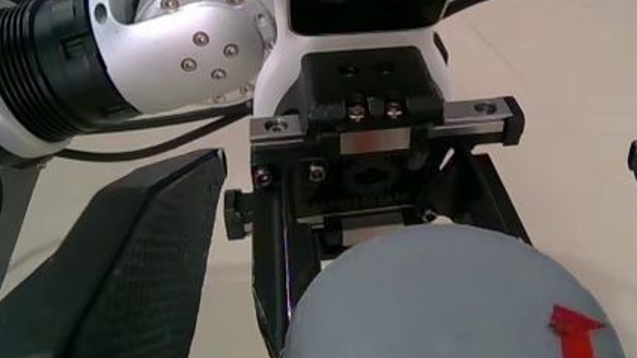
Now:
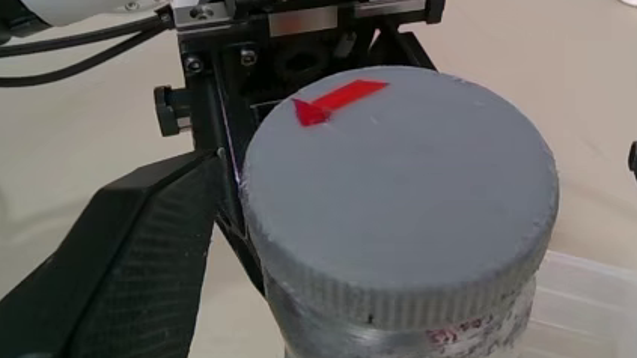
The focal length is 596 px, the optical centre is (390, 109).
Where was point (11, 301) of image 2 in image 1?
on the gripper
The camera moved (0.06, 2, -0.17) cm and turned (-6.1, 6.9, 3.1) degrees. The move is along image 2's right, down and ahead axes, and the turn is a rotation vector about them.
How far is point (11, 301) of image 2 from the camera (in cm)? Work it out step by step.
Match in image 1: it moves with the camera, so can't triangulate
Estimated depth ≈ 6.0 cm
